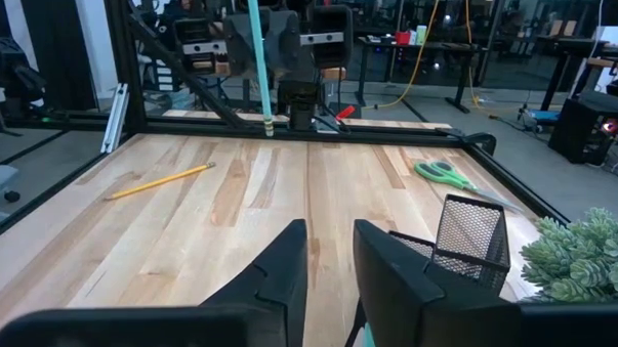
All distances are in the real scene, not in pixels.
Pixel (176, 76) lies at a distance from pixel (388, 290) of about 27.7 inches.
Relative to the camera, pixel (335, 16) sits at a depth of 13.9 inches.
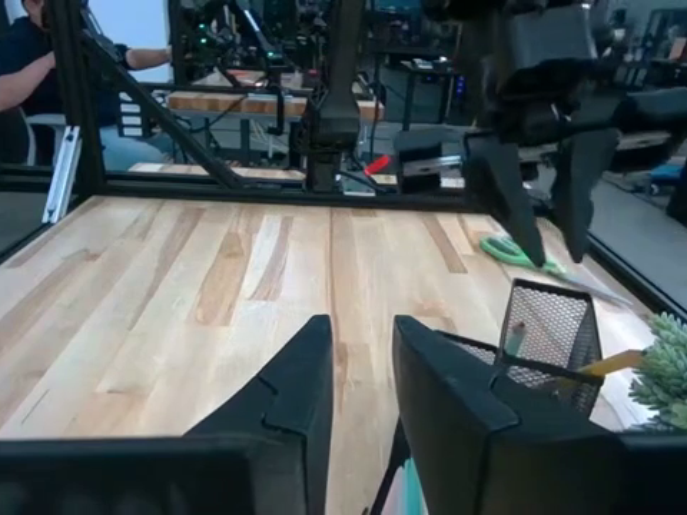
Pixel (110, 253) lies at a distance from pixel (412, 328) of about 21.0 inches.
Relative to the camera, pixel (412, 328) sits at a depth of 3.9 inches.
